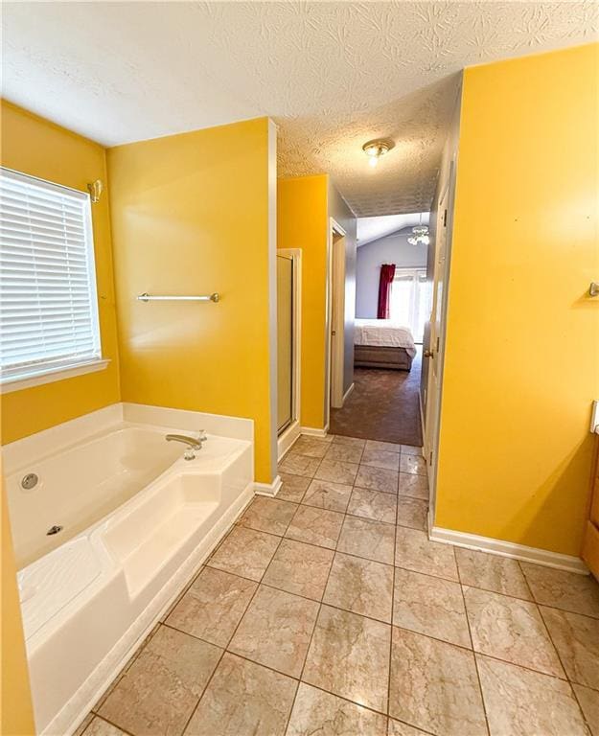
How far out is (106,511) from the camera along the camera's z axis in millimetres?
2051

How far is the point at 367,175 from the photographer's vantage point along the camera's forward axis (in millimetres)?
2834

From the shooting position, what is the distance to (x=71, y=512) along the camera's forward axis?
6.52 feet

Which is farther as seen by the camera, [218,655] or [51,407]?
[51,407]

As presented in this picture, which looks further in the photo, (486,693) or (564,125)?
(564,125)

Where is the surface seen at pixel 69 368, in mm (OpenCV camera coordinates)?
(-1451, 3, 2139)

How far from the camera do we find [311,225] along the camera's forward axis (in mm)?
2920

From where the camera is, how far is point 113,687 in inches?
44.6

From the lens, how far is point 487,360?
1.65m

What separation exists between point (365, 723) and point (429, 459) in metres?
1.58

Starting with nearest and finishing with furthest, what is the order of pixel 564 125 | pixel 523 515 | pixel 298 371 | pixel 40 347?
1. pixel 564 125
2. pixel 523 515
3. pixel 40 347
4. pixel 298 371

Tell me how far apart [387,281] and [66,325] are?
7.38 m

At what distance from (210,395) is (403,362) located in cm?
429

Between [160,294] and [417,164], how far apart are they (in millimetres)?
2148

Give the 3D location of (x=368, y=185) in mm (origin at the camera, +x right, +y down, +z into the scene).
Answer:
(628, -1661, 3084)

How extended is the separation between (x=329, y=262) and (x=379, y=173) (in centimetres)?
80

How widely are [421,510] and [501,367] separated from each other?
104cm

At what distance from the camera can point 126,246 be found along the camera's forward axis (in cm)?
234

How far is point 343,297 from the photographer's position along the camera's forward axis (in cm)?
375

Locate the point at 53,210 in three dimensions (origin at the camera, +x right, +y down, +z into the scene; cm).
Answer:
(-147, -94, 202)

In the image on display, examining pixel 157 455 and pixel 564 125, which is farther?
pixel 157 455

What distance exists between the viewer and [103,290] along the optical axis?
237 cm

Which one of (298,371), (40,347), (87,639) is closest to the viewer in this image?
(87,639)
